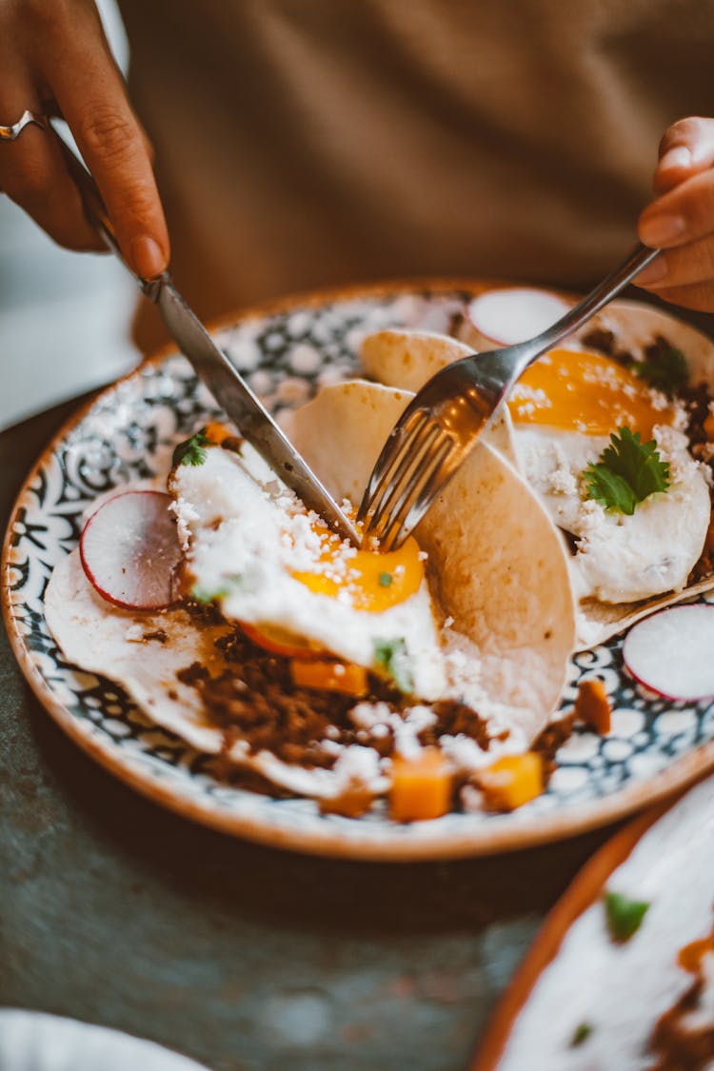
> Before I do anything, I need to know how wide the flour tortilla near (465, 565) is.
162 mm
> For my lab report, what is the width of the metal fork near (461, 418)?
24 mm
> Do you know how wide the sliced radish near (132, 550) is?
40 mm
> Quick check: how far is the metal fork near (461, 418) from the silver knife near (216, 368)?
84 mm
